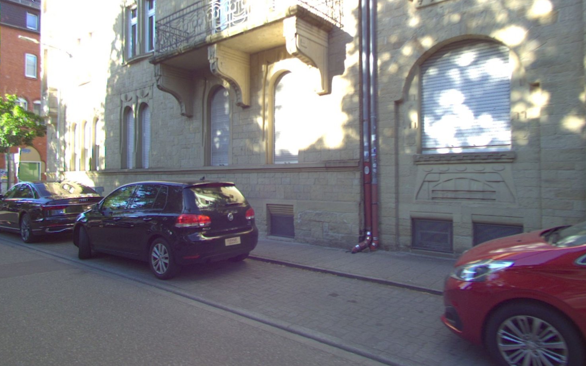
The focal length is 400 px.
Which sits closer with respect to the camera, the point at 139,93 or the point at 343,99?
the point at 343,99

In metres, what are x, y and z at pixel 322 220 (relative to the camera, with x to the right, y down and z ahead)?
(0.60, 0.73, 8.17)

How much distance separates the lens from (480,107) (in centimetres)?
694

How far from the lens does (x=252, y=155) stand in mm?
9469

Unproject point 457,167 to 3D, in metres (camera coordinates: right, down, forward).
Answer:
(2.82, -0.26, 7.00)

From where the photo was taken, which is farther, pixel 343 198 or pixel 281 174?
pixel 281 174

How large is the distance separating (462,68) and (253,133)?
4.63 m

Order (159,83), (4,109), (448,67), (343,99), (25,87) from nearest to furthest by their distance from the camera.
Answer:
(448,67) → (343,99) → (159,83) → (4,109) → (25,87)

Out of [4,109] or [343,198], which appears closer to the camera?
[343,198]

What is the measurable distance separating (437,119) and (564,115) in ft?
6.32

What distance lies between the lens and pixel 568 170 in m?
5.98

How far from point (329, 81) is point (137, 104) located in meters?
7.56

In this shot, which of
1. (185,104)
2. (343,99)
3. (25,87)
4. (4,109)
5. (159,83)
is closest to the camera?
(343,99)

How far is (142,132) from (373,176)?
8556 mm

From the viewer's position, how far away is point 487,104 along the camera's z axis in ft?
22.4

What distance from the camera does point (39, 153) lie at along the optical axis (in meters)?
31.3

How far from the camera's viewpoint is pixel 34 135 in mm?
25523

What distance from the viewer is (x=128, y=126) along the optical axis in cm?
1352

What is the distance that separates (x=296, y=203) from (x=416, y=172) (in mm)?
2568

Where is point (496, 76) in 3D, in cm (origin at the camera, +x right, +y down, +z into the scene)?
(341, -175, 681)

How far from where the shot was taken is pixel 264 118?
9.28m

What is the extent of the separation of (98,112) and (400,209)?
1251 cm

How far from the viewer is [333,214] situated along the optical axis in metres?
8.01
